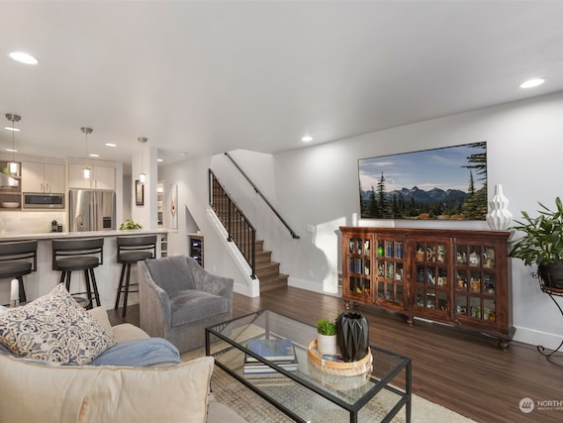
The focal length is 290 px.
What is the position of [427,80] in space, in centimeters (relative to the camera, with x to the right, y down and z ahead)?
(136, -121, 269)

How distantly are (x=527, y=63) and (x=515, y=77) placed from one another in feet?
0.82

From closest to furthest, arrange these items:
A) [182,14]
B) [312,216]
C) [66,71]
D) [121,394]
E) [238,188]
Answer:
[121,394] → [182,14] → [66,71] → [312,216] → [238,188]

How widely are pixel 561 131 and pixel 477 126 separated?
2.43 feet

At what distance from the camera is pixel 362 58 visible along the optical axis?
2.30 meters

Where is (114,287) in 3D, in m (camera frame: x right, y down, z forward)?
(-2.45, 1.11, 4.14)

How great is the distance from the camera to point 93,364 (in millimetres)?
1482

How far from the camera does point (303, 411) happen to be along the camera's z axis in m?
1.60

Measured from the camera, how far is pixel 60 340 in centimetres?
137

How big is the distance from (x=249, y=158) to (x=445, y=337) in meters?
5.14

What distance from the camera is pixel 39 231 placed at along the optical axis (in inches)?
241

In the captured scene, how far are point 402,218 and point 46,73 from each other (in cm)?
430

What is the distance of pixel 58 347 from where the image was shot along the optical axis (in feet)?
4.40

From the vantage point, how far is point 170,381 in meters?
0.84

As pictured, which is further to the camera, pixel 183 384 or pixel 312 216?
pixel 312 216

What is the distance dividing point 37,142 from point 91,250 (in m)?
2.47

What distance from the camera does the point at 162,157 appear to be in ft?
19.6

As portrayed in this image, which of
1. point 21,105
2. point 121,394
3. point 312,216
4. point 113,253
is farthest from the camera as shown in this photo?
point 312,216

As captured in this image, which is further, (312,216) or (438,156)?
(312,216)

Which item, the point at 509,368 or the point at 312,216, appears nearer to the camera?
the point at 509,368

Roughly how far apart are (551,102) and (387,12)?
8.10 feet

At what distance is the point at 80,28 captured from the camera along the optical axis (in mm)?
1852

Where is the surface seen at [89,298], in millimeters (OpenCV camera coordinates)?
(-2430, 1101, 3573)
